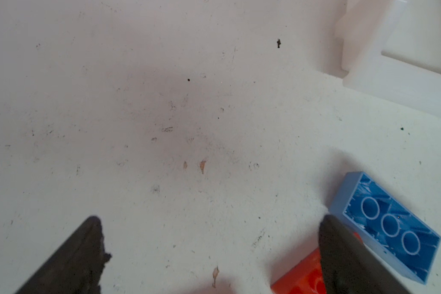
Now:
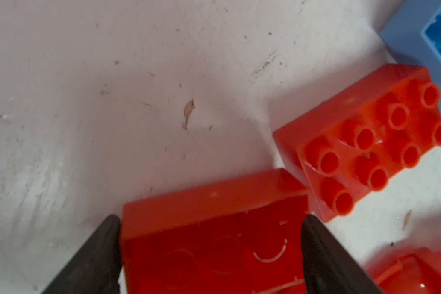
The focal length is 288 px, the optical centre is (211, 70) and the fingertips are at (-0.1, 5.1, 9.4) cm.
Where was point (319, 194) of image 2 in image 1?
out of view
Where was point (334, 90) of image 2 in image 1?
[307, 251]
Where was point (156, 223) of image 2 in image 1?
out of view
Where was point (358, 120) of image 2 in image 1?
[317, 273]
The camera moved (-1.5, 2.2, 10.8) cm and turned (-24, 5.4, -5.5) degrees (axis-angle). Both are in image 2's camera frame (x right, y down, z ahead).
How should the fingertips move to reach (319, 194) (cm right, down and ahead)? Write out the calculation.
Same point in image 1: out of view, so can't triangulate
Depth ≈ 10.6 cm
Right of the camera ≈ 4.0 cm
Down from the camera ≈ 4.3 cm
From the fingertips = (right, down, depth) − fingertips = (4.0, 4.3, 10.6) − (-0.1, 5.1, 9.4) = (4.1, -0.8, 1.2) cm
Is that point where the fingertips would close? maybe
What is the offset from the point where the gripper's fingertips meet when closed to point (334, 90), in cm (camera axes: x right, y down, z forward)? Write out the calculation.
Same point in image 1: (307, 251)
Lens distortion: small
Without the rotation = (307, 251) rotated by (24, -5.4, 5.5) degrees = (256, 115)
Shift in x = 256 − 334 = -78 px
Pixels from centre = 256 − 211 = 45 px
Depth = (focal length × move right − pixels from centre × move ahead) ÷ shift = (288 × (-1.5) − 45 × 10.8) ÷ (-78) = (-432 − 486) ÷ (-78) = -918 ÷ (-78) = 11.8 cm
Right of the camera = (x − centre x) × depth ÷ focal length = (334 − 211) × 11.8 ÷ 288 = 5.0 cm
Down from the camera = (y − centre y) × depth ÷ focal length = (90 − 70) × 11.8 ÷ 288 = 0.8 cm
From the fingertips = (right, down, depth) − fingertips = (5.0, 0.8, 11.8) − (-0.1, 5.1, 9.4) = (5.1, -4.3, 2.4) cm
Is that point where the fingertips would close? no
